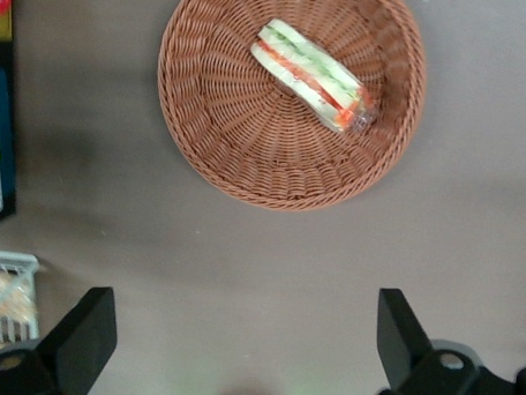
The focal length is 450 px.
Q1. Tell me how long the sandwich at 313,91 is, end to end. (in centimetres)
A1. 16.6cm

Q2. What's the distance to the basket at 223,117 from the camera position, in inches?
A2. 21.7in

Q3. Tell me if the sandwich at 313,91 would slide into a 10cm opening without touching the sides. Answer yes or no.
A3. yes

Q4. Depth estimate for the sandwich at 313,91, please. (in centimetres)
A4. 43.9cm

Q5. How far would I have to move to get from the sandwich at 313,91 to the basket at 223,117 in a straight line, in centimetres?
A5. 15.3cm

